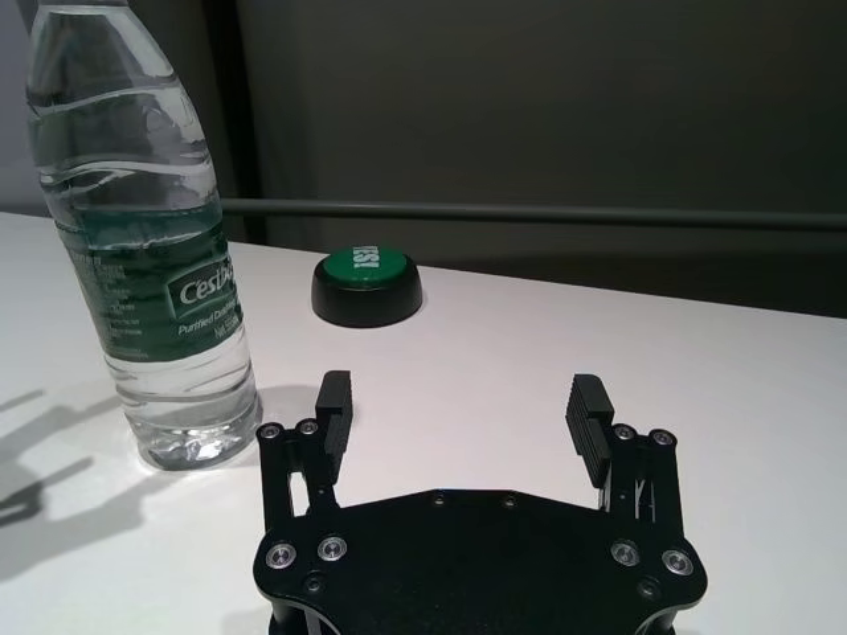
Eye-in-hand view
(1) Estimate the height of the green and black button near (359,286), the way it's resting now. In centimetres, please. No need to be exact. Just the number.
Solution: 4
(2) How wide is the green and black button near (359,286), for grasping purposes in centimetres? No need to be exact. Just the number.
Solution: 8
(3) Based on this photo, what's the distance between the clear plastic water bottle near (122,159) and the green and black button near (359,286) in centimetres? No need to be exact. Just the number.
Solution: 19
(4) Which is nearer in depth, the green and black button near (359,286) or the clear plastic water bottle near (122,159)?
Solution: clear plastic water bottle
